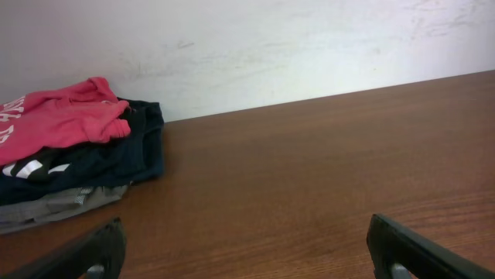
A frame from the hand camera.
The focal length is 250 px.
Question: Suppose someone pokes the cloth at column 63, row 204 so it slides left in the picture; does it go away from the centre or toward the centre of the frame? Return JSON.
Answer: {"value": "away from the centre"}

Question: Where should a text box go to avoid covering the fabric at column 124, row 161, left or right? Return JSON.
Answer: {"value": "right"}

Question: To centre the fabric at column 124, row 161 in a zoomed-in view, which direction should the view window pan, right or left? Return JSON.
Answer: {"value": "left"}

